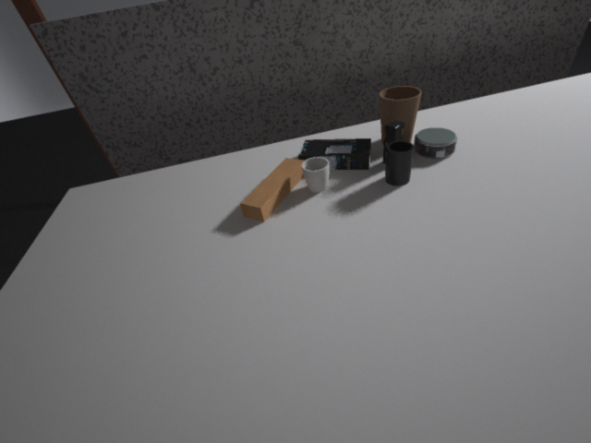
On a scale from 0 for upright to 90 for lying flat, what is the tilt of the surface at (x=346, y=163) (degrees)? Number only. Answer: 0
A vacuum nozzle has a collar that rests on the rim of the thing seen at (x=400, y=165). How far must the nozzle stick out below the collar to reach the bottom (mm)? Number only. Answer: 69
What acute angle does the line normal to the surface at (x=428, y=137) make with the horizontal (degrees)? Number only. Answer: 89
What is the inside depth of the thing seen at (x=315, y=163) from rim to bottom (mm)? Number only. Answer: 49
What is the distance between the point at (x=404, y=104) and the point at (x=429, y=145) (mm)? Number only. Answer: 100
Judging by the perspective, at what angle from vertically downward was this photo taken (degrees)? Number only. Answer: 50
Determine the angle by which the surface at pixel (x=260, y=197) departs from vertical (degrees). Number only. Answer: 90
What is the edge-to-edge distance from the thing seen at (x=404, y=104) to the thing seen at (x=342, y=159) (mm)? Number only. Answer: 39
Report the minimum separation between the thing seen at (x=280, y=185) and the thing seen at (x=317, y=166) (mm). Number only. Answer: 23
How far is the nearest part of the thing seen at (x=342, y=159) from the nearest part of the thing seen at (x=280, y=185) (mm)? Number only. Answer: 9
